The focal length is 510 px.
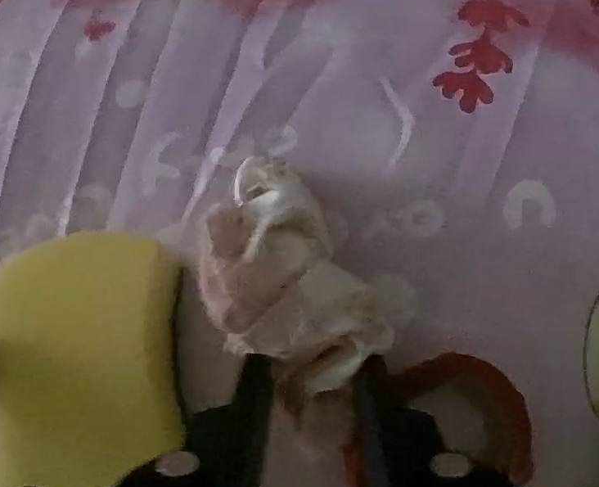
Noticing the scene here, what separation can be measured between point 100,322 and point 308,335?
0.200 ft

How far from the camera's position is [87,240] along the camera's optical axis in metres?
0.145

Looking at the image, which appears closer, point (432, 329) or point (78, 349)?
point (78, 349)

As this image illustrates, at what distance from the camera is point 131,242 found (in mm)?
143

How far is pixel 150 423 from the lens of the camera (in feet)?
0.413

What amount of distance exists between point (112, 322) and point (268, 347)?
0.155 feet

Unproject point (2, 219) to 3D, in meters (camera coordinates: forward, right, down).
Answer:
(0.183, -0.123, -0.009)

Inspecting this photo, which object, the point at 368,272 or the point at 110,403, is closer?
the point at 110,403

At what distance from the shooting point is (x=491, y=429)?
142 mm

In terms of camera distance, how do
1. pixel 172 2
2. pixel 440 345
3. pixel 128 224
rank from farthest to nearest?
pixel 172 2 → pixel 128 224 → pixel 440 345

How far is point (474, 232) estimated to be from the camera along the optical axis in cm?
16.3

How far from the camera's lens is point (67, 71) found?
0.664 feet

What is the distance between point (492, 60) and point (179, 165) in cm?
12.9

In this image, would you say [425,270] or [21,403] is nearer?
[21,403]

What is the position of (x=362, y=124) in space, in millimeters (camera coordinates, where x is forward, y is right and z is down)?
(179, 23, -43)

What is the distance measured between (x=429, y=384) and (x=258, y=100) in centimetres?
11.9

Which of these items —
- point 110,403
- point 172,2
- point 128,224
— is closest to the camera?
point 110,403

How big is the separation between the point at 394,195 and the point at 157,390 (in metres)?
0.099

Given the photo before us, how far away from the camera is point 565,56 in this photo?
7.06 inches

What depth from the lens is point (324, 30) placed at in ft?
0.635

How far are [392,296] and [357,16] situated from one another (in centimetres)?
11.7

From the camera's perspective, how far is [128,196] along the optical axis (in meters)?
0.180

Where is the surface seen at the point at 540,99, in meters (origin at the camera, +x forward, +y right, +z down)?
(0.175, 0.094, -0.056)
